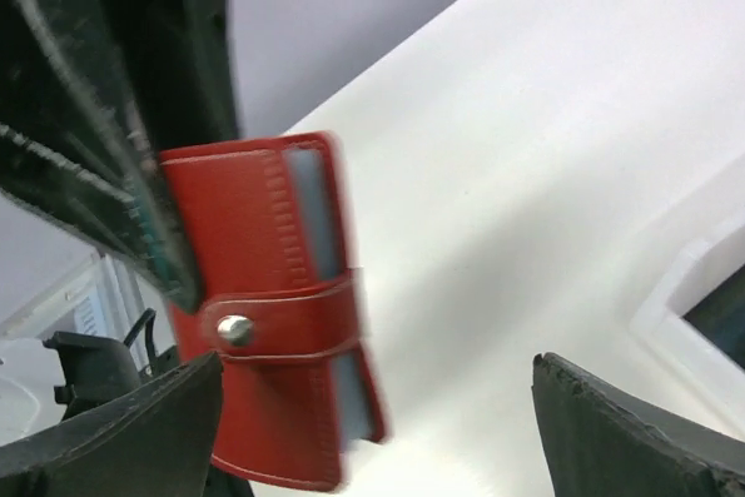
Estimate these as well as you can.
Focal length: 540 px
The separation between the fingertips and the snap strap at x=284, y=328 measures 1.0 inches.
